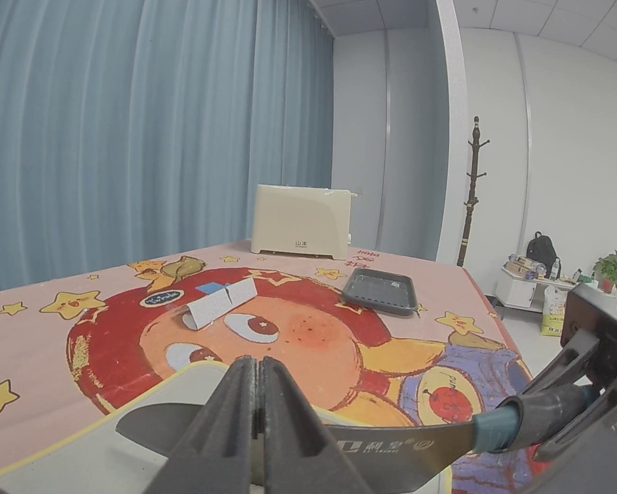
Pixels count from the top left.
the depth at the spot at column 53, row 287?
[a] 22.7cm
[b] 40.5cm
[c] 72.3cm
a
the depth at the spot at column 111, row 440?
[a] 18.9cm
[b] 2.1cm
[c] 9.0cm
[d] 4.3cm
c
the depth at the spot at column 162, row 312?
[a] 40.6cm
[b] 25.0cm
b
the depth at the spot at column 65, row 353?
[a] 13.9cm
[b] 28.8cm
a
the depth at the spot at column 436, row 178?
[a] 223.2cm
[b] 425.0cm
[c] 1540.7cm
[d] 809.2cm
a
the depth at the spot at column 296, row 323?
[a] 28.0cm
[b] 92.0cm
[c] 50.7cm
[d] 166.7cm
a
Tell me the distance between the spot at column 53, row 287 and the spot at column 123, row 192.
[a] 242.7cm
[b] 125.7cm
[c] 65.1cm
c
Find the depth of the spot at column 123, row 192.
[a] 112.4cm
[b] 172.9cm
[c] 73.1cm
c
